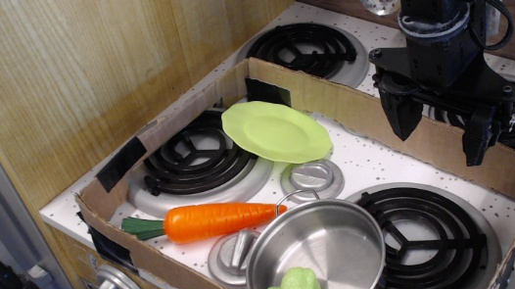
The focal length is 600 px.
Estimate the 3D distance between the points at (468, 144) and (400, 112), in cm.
5.4
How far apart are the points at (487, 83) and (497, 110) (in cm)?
1.9
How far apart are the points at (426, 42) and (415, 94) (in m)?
0.056
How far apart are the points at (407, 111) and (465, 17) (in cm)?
10.0
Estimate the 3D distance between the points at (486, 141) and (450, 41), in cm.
7.0
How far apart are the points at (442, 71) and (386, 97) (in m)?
0.057
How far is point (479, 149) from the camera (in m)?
0.377
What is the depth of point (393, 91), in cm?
39.3
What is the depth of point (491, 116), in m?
0.358
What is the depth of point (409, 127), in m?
0.429
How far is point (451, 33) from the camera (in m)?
0.325
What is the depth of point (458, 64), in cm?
35.5
